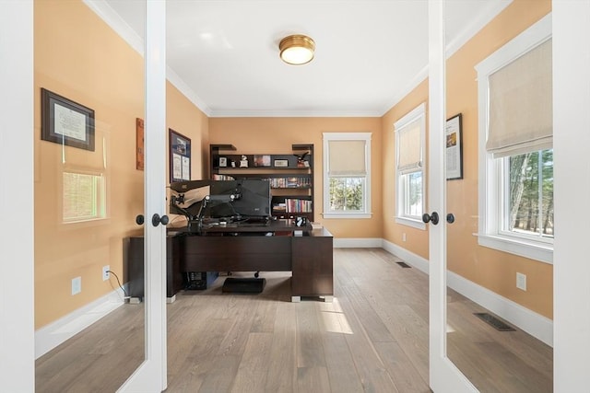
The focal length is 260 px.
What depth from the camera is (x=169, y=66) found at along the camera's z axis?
130 inches

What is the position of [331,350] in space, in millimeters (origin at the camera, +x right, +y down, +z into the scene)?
(242, 1023, 1745)

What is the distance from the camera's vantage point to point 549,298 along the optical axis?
34.4 inches

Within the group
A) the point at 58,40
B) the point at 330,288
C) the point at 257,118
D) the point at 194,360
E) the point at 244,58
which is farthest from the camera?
the point at 257,118

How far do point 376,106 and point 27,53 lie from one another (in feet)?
15.8

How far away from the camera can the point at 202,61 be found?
317 cm

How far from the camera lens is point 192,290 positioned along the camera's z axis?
2.89m

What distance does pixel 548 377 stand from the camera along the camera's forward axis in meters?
0.82

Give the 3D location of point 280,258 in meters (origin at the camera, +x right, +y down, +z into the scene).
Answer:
(-0.14, 0.62, 2.64)

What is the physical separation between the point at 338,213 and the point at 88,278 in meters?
4.20

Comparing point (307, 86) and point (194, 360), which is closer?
point (194, 360)

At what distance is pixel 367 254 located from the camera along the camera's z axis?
14.8 feet

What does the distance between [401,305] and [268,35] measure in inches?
116

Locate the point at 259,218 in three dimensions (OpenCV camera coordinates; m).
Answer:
(-0.51, 0.32, 3.77)

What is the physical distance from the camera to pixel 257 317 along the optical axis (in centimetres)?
223

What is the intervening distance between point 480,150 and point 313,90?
120 inches

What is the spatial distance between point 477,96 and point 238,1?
2023 millimetres

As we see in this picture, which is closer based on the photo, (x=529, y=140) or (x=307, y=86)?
(x=529, y=140)

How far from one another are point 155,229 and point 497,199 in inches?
67.2

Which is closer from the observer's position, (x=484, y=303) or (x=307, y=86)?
(x=484, y=303)

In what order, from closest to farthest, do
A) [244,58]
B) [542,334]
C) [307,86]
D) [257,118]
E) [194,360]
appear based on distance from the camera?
[542,334], [194,360], [244,58], [307,86], [257,118]

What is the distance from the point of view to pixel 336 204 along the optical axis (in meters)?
5.12

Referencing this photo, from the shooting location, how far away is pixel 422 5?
2242 mm
